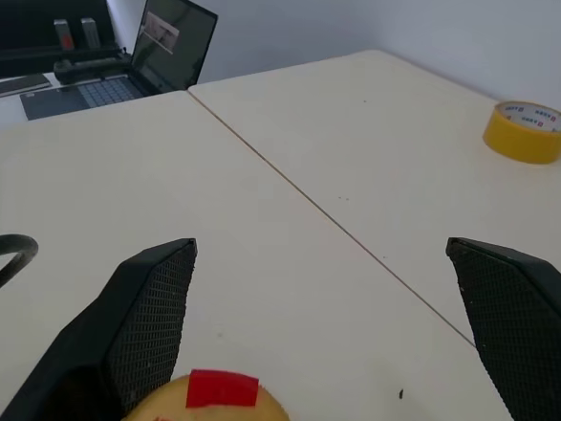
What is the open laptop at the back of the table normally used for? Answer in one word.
Computing

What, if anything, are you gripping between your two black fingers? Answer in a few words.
Nothing, as far as visible

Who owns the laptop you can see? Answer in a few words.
Can't tell from the photo

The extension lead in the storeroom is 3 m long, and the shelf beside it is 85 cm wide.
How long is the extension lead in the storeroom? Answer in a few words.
3 m

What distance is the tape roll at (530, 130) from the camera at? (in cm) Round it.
Approximately 41 centimeters.

